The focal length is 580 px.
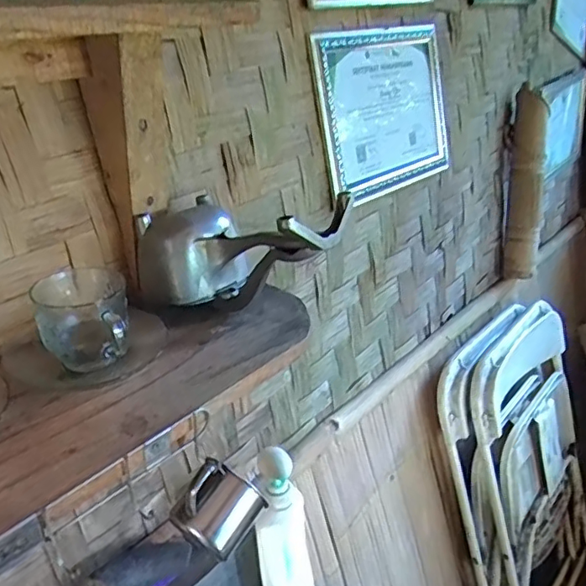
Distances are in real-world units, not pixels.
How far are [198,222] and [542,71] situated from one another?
130.7 cm

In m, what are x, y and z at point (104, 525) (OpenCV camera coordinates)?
(-0.219, 0.269, 0.672)

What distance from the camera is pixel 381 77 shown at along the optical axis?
37.97 inches

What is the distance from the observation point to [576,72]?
1.719m

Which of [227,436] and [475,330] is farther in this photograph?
[475,330]

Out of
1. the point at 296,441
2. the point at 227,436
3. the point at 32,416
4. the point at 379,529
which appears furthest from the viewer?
the point at 379,529

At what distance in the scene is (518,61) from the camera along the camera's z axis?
4.626ft

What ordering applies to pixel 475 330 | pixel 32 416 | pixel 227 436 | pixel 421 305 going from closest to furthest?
pixel 32 416 < pixel 227 436 < pixel 421 305 < pixel 475 330

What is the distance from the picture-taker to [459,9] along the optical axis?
1.166 metres

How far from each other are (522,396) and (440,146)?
592 mm

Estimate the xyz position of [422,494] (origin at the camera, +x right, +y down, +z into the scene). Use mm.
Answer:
(258, 400, 1153)

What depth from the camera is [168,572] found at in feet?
2.182

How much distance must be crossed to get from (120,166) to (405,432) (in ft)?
2.495

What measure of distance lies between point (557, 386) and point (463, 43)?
80.4cm

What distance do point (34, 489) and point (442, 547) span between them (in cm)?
102.0

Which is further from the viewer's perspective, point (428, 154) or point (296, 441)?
point (428, 154)

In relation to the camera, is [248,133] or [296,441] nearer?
[248,133]

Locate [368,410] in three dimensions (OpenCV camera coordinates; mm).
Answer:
(133, 208, 1027)

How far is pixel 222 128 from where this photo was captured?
28.66 inches

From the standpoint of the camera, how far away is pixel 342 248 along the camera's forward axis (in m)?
0.927

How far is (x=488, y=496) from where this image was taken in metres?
1.190

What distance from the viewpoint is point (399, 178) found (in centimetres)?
101.9

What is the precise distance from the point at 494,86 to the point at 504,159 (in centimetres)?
16.9
